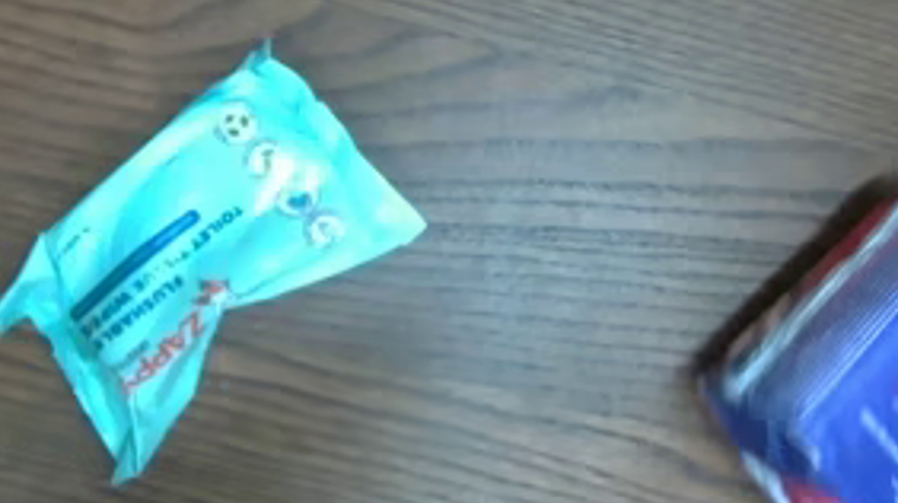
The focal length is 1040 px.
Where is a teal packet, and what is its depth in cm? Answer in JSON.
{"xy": [246, 205], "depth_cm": 32.9}
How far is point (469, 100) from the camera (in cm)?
37.1
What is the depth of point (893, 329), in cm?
31.9
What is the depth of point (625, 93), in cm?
38.1
